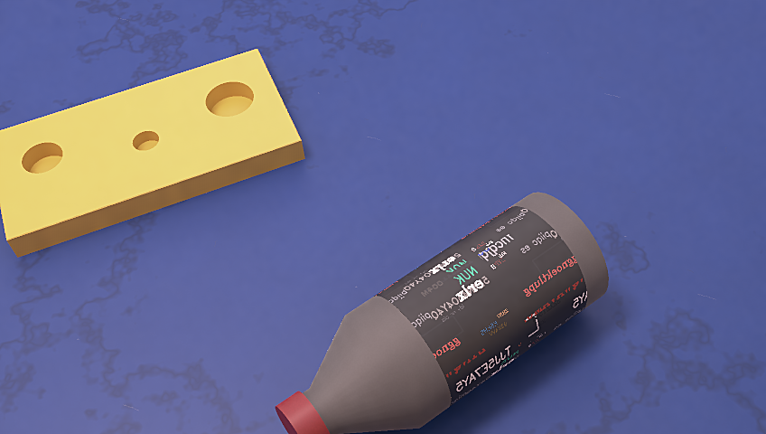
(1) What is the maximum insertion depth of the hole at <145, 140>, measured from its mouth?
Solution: ~9 mm
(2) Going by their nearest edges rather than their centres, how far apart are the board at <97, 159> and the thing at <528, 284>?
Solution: ~135 mm
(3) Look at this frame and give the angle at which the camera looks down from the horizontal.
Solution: ~52 degrees
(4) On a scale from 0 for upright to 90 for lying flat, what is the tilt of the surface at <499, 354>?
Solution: ~14 degrees
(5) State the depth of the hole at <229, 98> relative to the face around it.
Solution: ~13 mm
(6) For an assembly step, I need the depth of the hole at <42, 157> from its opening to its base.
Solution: ~13 mm
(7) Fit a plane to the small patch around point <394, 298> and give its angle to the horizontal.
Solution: ~25 degrees
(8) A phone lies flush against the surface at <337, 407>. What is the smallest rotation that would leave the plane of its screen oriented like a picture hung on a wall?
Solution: ~47 degrees
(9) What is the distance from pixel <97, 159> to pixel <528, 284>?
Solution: ~287 mm
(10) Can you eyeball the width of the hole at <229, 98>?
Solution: ~31 mm
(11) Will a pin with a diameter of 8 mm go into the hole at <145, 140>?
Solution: yes
